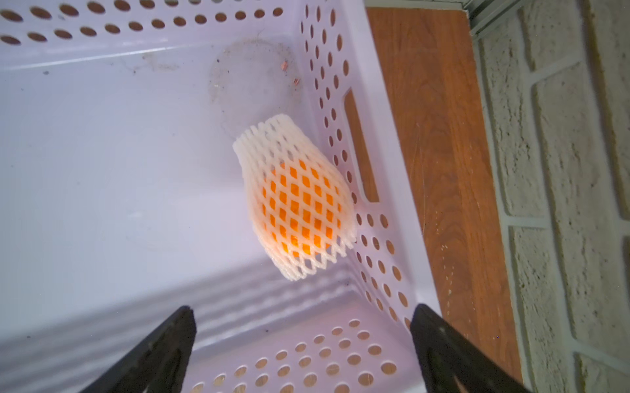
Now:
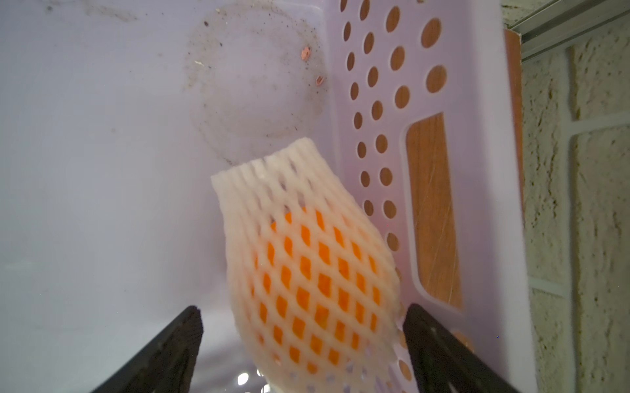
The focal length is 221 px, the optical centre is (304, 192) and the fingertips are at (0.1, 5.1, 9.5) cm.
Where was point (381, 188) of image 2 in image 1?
[338, 144]
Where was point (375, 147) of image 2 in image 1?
[331, 118]
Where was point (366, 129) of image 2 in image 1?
[325, 107]
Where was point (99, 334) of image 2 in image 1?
[180, 251]
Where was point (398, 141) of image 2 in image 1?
[340, 109]
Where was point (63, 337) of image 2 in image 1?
[161, 253]
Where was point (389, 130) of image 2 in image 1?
[335, 104]
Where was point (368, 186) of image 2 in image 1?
[333, 145]
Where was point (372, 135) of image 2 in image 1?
[329, 110]
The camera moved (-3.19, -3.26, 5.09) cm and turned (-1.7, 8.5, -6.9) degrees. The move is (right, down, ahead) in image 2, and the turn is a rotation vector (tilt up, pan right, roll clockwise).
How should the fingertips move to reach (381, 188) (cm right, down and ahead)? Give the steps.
Same point in image 1: (338, 144)
Lens distortion: small
With the camera's turn undone = (338, 144) rotated by (1.7, -8.5, 6.9) degrees = (311, 140)
Parallax in x = 311 - 381 = -70 px
Pixels from centre = 311 - 304 = 7 px
Depth = (focal length · move right - pixels from centre · move ahead) / parallax = (221 · (-3.19) - 7 · 5.09) / (-70) = (-704.99 - 35.63) / (-70) = -740.62 / (-70) = 10.6 cm
Right of the camera = (x - centre x) · depth / focal length = (381 - 304) · 10.6 / 221 = 3.7 cm
Down from the camera = (y - centre y) · depth / focal length = (188 - 192) · 10.6 / 221 = -0.2 cm
From the fingertips = (right, down, depth) - fingertips = (3.7, -0.2, 10.6) - (0.1, 5.1, 9.5) = (3.6, -5.3, 1.1) cm
Between the fingers? no
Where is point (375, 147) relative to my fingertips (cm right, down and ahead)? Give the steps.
Same point in image 1: (331, 118)
Lens distortion: small
With the camera's turn undone = (331, 118) rotated by (1.7, -8.5, 6.9) degrees = (307, 113)
Parallax in x = 307 - 375 = -68 px
Pixels from centre = 307 - 304 = 3 px
Depth = (focal length · move right - pixels from centre · move ahead) / parallax = (221 · (-3.19) - 3 · 5.09) / (-68) = (-704.99 - 15.27) / (-68) = -720.26 / (-68) = 10.6 cm
Right of the camera ≈ 3.4 cm
Down from the camera ≈ -2.0 cm
From the fingertips = (right, down, depth) - fingertips = (3.4, -2.0, 10.6) - (0.1, 5.1, 9.5) = (3.3, -7.1, 1.1) cm
Between the fingers? no
